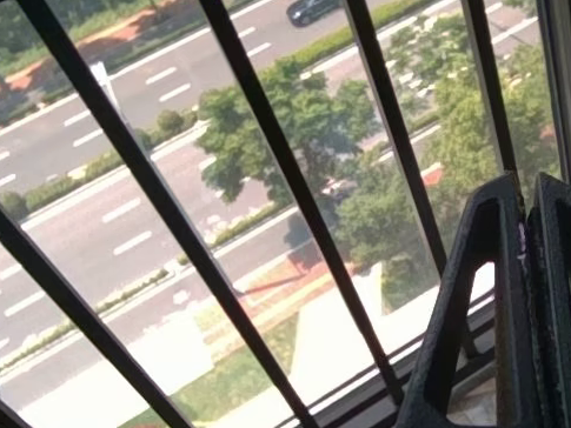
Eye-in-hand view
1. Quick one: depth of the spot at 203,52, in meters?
approximately 0.804 meters
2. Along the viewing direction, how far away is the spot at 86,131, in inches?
approximately 32.0 inches
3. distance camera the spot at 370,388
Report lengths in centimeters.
approximately 119.3 centimeters
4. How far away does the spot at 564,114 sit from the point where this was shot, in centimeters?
approximately 104.7 centimeters
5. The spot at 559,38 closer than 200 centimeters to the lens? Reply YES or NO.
YES
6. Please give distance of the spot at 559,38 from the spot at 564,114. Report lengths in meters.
approximately 0.130 meters
